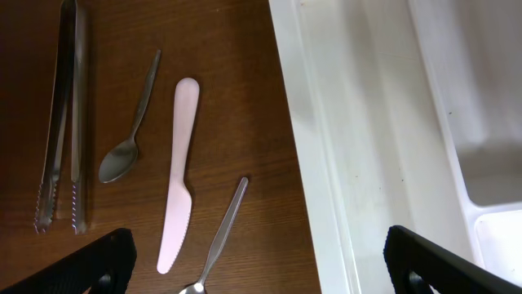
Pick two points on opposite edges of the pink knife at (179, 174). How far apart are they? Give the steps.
True span ≈ 17.2 cm
Endpoints: (170, 267), (190, 78)
Span in pixels = √((190 - 170)² + (267 - 78)²) = 190 px
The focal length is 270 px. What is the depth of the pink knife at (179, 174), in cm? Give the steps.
Depth = focal length · true span / span in pixels = 270 · 17.2 / 190 = 24.4 cm
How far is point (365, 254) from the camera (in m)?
0.206
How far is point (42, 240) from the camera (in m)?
0.260
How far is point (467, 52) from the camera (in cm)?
20.8
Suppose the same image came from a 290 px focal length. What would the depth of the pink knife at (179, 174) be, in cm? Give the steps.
Depth = focal length · true span / span in pixels = 290 · 17.2 / 190 = 26.3 cm
